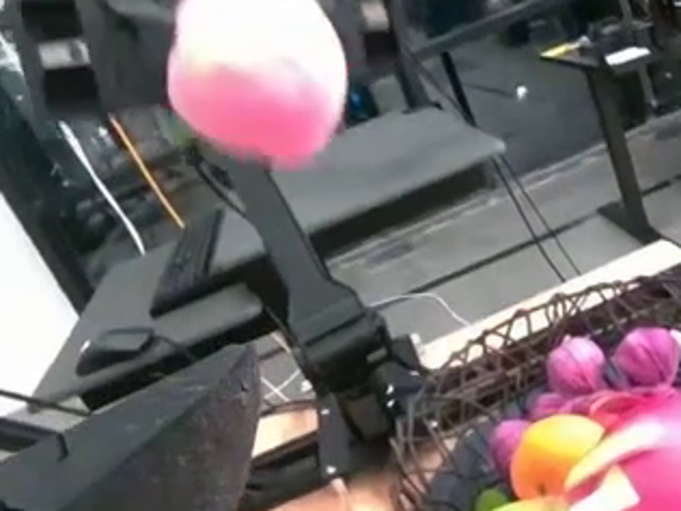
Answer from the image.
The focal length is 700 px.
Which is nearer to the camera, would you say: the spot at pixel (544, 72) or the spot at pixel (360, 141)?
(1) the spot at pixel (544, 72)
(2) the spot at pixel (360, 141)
(2) the spot at pixel (360, 141)
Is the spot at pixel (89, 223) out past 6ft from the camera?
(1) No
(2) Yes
(2) Yes
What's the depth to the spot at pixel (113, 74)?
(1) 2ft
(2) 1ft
(2) 1ft
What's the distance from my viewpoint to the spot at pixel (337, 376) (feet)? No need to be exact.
2ft.
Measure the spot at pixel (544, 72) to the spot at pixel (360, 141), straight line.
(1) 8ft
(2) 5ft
(1) 8ft
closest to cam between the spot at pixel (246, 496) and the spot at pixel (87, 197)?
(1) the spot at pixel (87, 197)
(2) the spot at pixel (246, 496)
(2) the spot at pixel (246, 496)
